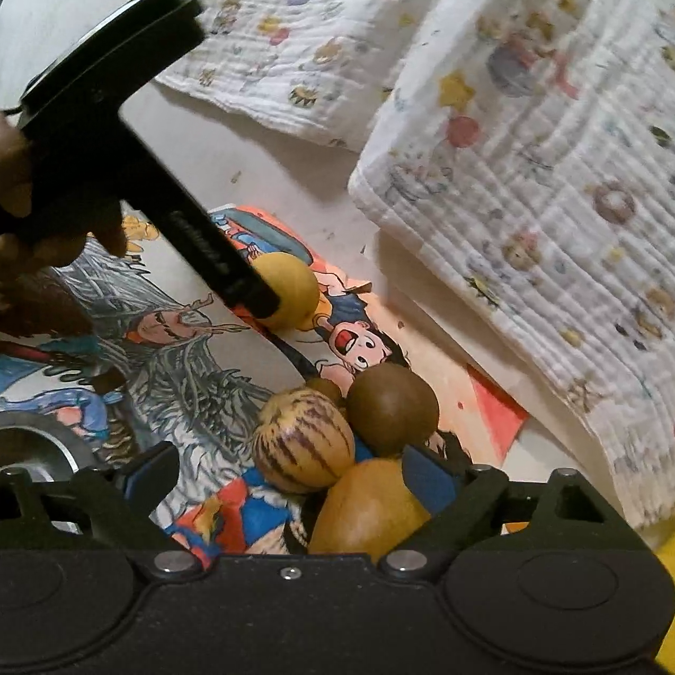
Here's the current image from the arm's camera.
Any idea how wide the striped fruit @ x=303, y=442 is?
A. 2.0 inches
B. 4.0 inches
A

